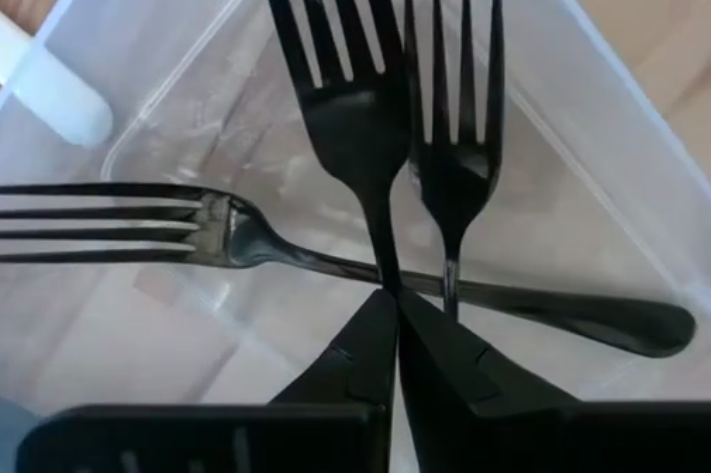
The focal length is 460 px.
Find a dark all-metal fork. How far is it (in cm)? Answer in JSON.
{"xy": [355, 109], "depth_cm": 10.4}
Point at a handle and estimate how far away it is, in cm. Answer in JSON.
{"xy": [645, 327], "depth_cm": 14.1}
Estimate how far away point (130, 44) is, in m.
0.123
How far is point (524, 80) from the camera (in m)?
0.120
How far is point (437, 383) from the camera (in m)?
0.072
